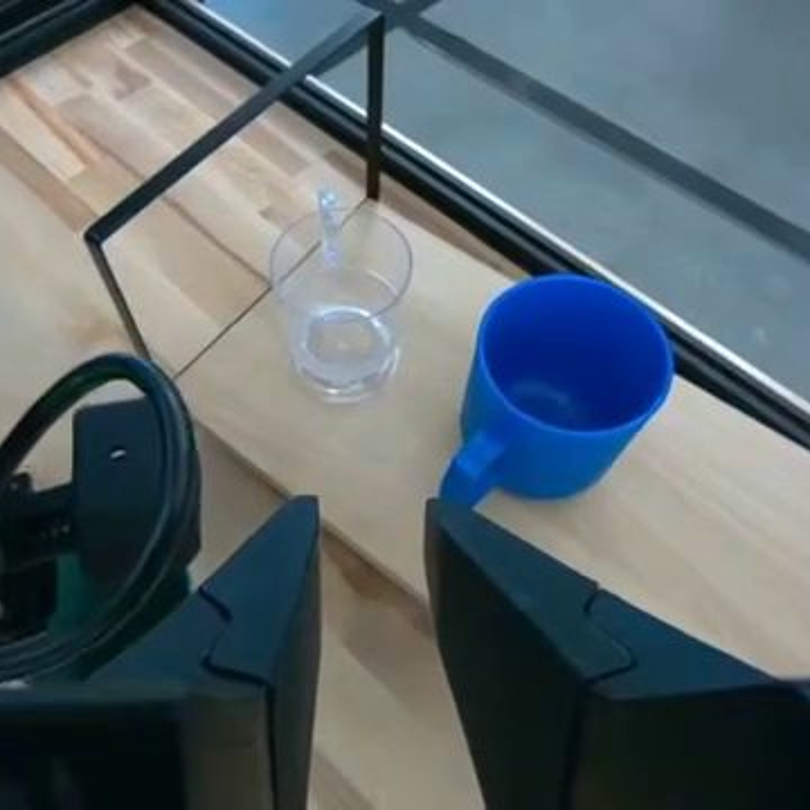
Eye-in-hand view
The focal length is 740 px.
> I need the approach-axis distance from the fingertips to the bright blue mug located at (570, 383).
roughly 0.268 m
> How far does the bright blue mug located at (570, 383) sit to either side of the jaws?
right: 0.120 m
